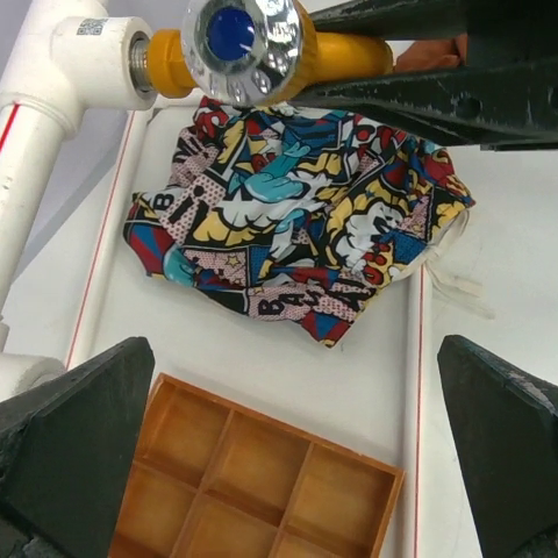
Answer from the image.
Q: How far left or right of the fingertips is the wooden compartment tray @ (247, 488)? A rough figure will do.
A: left: 51 mm
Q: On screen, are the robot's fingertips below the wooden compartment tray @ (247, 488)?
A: no
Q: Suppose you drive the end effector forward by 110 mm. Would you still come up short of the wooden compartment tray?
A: no
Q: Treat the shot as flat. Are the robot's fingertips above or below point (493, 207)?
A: below
